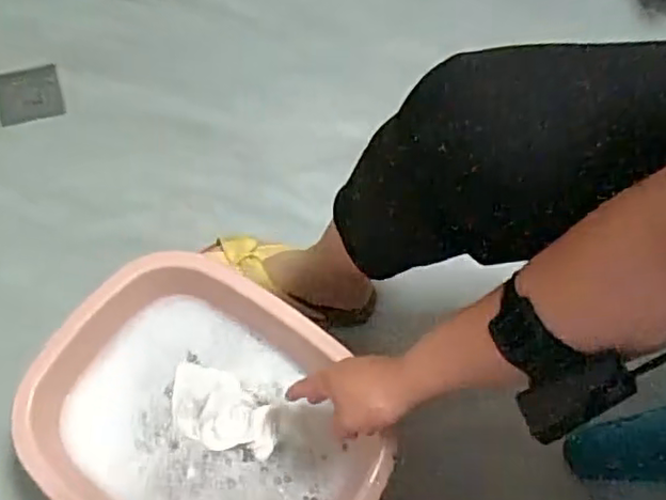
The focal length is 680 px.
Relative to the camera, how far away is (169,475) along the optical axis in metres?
0.706

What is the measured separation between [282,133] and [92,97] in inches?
12.39

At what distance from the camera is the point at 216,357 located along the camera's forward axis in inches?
29.86

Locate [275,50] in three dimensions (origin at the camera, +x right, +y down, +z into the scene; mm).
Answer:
(-94, -324, 1120)

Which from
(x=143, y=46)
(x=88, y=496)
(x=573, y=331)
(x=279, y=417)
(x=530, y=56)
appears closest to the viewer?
(x=573, y=331)

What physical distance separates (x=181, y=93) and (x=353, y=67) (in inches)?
11.16

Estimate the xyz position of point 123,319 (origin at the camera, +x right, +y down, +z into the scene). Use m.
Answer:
(-0.226, 0.075, 0.725)

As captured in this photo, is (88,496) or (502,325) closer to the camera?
(502,325)

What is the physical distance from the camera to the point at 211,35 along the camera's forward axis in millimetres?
1130

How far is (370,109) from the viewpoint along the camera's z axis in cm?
107.4

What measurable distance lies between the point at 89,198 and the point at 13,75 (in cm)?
22.6

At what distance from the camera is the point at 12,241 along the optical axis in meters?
1.006

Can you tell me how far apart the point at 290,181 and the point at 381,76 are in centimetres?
24.3

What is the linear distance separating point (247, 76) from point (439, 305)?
0.498m

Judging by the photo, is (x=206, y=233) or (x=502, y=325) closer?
(x=502, y=325)

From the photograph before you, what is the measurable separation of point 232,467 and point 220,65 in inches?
26.55

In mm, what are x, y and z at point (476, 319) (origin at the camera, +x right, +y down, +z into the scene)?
(103, 51, 494)

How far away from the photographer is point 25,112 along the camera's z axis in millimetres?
1045

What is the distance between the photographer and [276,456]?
72.4 centimetres

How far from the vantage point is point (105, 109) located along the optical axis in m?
1.095

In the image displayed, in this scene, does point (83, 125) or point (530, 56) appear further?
point (83, 125)

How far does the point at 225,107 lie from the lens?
1.100 m

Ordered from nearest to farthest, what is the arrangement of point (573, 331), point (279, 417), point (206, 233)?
1. point (573, 331)
2. point (279, 417)
3. point (206, 233)
